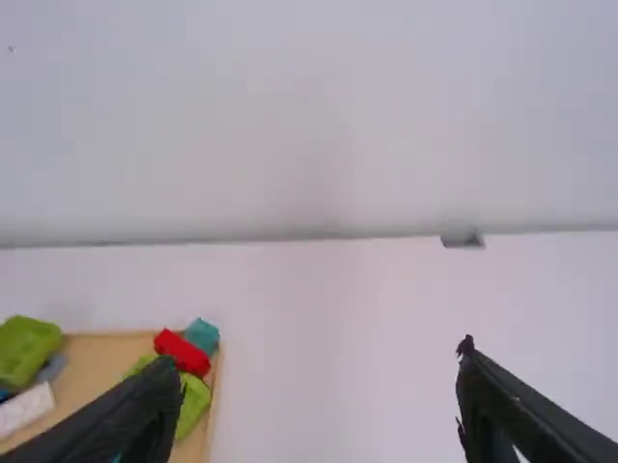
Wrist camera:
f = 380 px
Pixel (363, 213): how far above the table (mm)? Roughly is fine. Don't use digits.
Thirty-two millimetres.

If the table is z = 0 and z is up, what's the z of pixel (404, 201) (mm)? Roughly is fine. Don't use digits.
Fifty-three millimetres.

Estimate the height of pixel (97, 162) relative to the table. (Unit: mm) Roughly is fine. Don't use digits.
One hundred thirty-three millimetres.

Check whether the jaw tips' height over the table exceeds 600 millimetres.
No.

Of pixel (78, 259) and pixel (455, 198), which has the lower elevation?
Pixel (78, 259).

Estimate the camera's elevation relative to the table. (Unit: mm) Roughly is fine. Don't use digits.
Four hundred two millimetres.

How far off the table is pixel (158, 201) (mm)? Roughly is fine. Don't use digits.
Sixty-four millimetres.

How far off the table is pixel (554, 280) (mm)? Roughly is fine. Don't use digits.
Zero millimetres.

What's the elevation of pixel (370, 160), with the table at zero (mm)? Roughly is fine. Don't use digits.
One hundred twenty-six millimetres.

